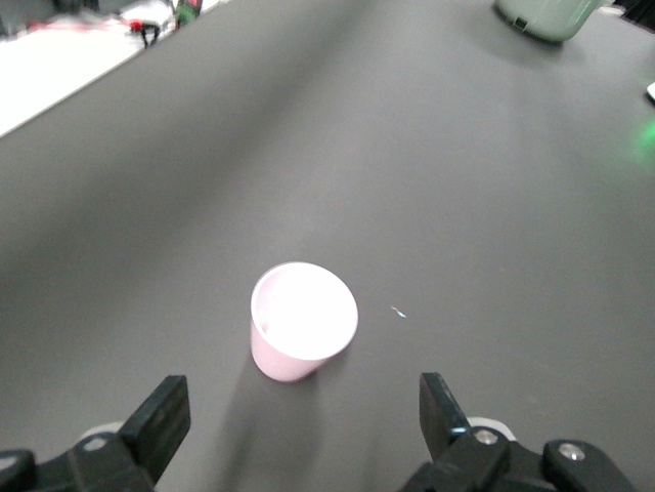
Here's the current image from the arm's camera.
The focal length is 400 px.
The estimated depth of pixel [335, 455] from the camera is 0.307 m.
The real-world distance between pixel [37, 142] and pixel [448, 31] is approximately 0.838 m.
For pixel [142, 42] versus pixel [343, 438], closer to the camera is pixel [343, 438].
In camera coordinates, pixel [615, 274] has a depth of 0.544 m.
The extra depth of pixel [119, 18] over pixel [37, 142] is 0.150 m.
The camera sees pixel [448, 31] at a depth of 0.886 m.
From pixel [343, 438] to pixel [142, 42] it is 0.560 m.
